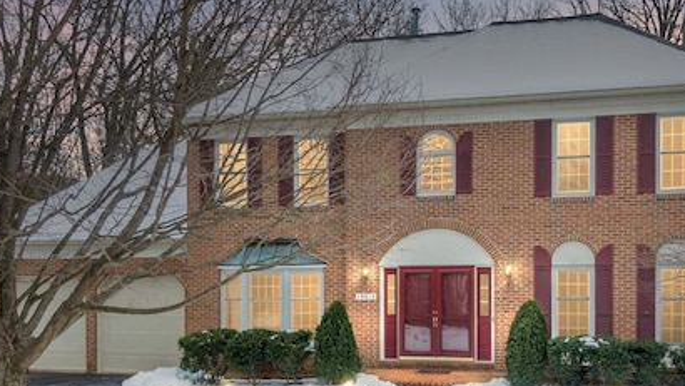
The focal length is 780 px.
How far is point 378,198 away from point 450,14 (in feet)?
60.0

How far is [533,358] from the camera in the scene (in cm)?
1392

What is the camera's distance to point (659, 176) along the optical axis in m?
14.9

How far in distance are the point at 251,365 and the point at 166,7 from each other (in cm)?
896

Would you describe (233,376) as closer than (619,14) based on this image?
Yes

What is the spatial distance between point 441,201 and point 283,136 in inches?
139

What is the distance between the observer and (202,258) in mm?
17522

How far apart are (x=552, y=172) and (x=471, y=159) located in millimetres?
1638

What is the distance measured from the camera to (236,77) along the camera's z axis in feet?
30.4

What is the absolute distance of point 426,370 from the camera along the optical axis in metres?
15.6

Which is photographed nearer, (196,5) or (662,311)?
(196,5)

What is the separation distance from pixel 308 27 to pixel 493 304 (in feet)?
27.4

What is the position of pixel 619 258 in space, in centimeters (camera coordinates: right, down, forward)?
(539, 127, 1492)

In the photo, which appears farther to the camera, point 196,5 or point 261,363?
point 261,363

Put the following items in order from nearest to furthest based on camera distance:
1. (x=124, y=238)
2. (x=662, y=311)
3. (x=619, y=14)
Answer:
(x=124, y=238), (x=662, y=311), (x=619, y=14)

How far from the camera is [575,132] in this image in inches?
608

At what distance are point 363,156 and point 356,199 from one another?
3.86 feet

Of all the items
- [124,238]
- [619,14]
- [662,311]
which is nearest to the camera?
[124,238]

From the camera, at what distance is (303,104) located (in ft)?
52.3

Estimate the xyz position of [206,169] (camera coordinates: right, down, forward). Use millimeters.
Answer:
(-2911, -496, 16850)

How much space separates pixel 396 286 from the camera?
16259 millimetres

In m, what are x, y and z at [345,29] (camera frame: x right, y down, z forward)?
(0.04, -2.19, 10.49)

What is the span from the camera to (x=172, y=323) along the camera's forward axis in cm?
1818
